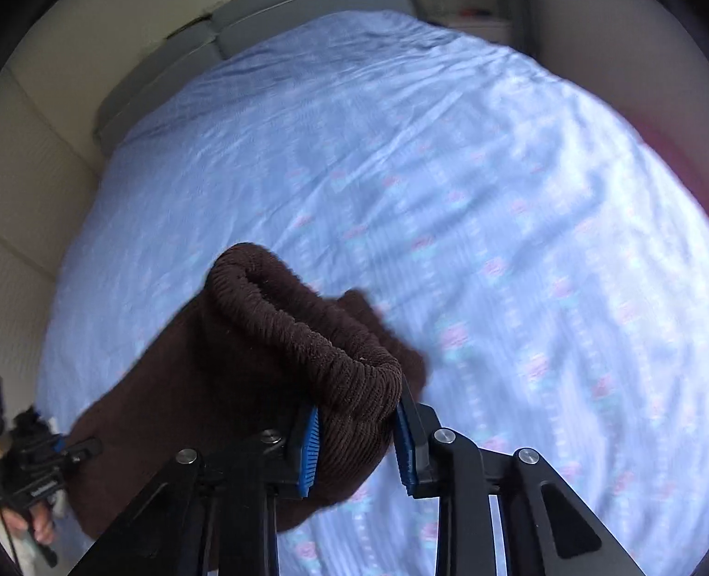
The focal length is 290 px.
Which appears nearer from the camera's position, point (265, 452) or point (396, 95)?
point (265, 452)

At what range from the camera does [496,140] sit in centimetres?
28.6

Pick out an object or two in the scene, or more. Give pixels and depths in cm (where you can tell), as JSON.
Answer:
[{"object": "pants", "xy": [268, 338], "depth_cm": 9.6}, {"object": "grey headboard", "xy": [175, 65]}]

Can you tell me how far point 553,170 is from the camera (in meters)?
0.246

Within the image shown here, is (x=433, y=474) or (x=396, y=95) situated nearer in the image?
(x=433, y=474)

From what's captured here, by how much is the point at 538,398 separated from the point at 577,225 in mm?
171

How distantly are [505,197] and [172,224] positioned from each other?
0.456 metres

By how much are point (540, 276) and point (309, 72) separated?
69.4cm

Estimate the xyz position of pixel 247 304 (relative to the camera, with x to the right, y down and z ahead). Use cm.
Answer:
(-3.8, 0.6, 9.8)

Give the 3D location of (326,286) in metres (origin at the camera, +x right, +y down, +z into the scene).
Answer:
(-0.024, -0.001, 0.246)

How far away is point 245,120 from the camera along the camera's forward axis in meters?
0.493

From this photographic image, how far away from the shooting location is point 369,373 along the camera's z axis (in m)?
0.093

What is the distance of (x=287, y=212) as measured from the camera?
30.3 cm

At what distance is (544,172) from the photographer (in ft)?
0.812

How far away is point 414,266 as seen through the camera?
234mm

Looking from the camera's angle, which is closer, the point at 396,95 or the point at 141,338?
the point at 141,338

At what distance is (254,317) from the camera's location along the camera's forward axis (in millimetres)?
97

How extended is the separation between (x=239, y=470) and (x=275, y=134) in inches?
18.76
